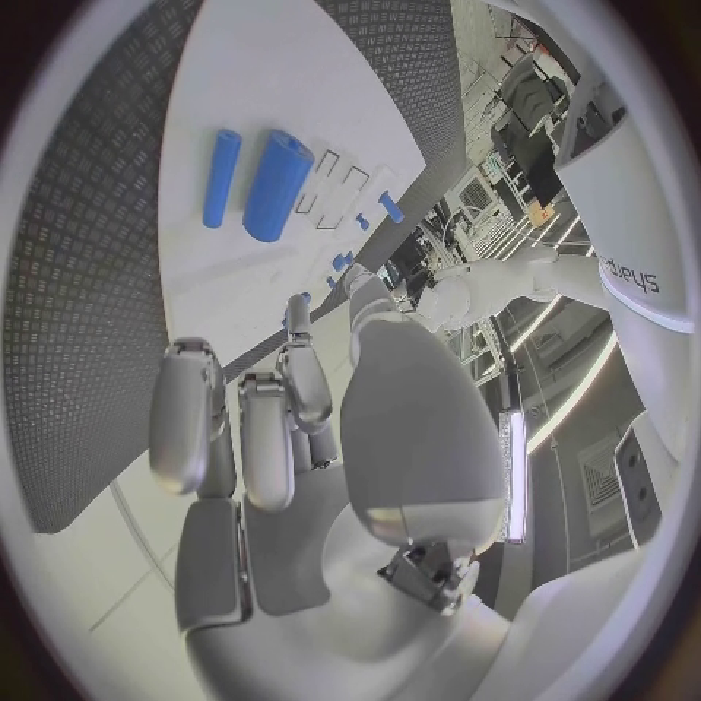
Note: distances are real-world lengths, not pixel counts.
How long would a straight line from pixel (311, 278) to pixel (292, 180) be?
approx 23.9 centimeters

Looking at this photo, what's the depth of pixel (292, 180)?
It's roughly 10.6 centimeters from the lens.

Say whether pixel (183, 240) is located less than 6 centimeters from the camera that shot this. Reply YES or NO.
NO.

